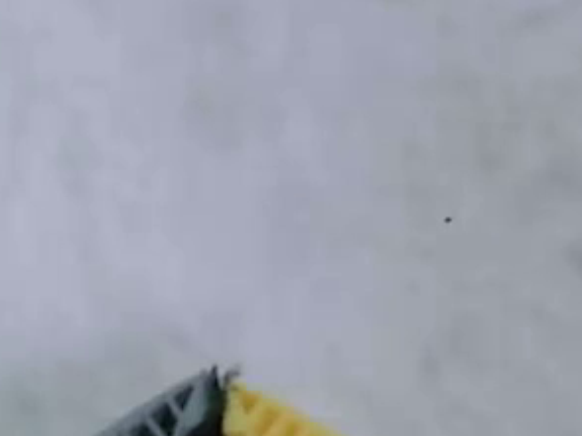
What distance separates point (50, 123) from point (70, 287)? (Unit: mm)
29 mm
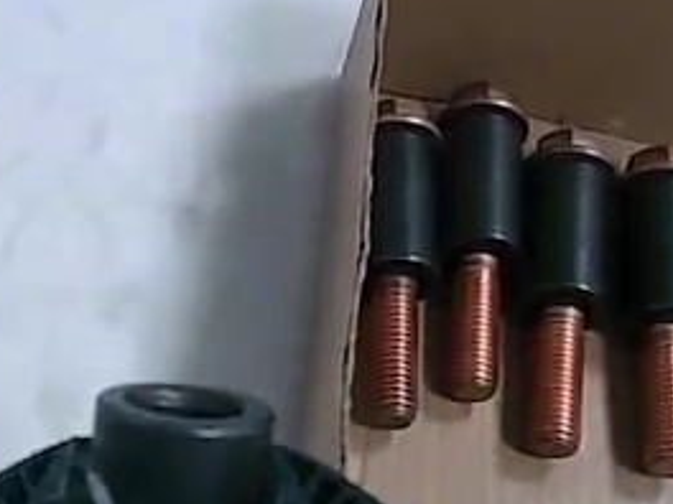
What distance separates point (554, 296) from point (574, 301)? (Unit: mm)
4 mm
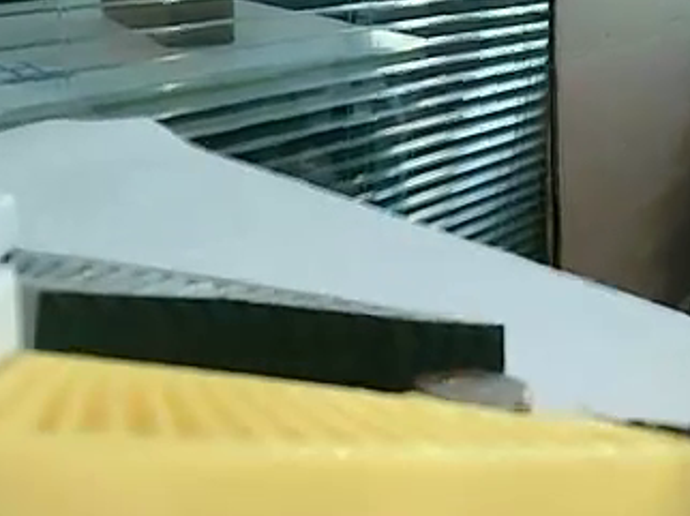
What distance separates point (31, 493) from point (313, 202)? (Unit: mm)
580 mm
